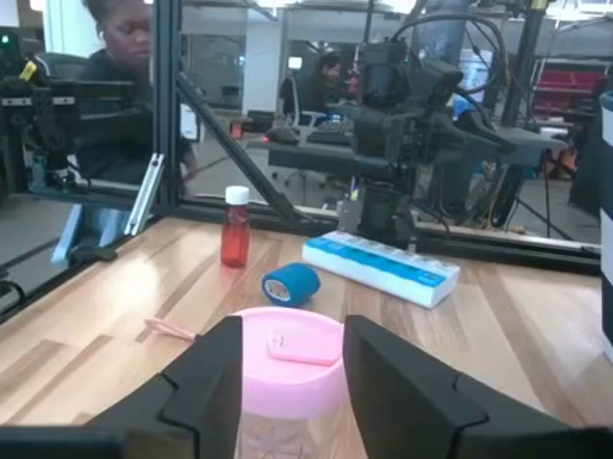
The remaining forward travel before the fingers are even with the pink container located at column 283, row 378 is 4.5 inches.
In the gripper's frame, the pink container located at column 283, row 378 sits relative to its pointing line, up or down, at 3.7 inches down.
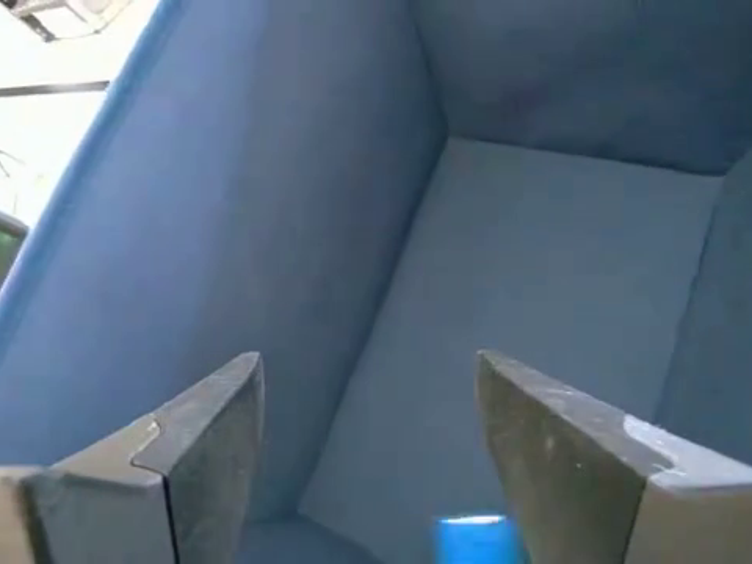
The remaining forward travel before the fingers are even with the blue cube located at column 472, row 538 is 5.3 inches.
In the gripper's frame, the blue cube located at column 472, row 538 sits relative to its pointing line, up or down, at 7.4 inches down.
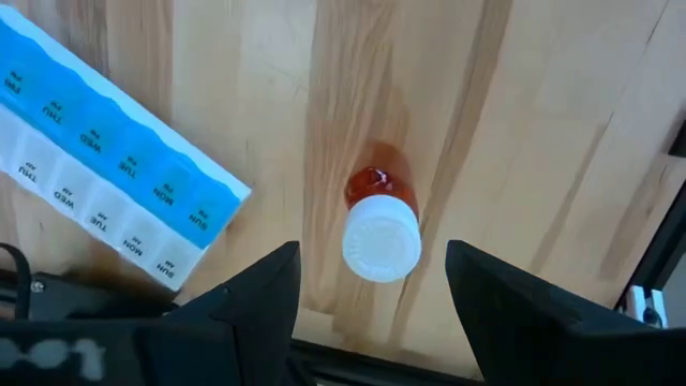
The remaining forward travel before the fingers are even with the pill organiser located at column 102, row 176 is 4.3 inches.
